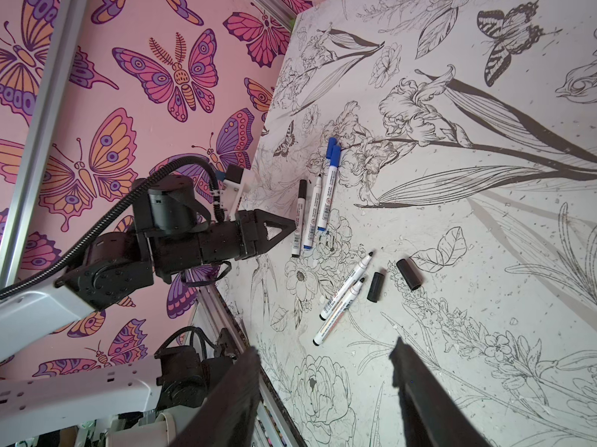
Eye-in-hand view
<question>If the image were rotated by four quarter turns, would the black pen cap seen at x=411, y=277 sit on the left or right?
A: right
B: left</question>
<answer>A</answer>
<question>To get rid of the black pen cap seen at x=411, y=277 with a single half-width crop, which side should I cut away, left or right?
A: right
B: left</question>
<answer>A</answer>
